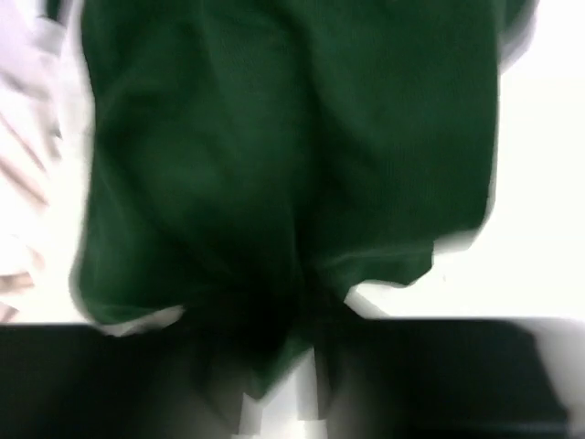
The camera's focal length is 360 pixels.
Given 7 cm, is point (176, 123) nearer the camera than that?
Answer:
Nope
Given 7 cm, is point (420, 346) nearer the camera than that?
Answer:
Yep
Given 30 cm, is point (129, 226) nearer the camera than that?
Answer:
Yep
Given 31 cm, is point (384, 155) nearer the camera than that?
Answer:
Yep
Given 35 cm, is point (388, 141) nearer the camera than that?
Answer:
Yep
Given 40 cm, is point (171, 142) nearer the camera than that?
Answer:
Yep
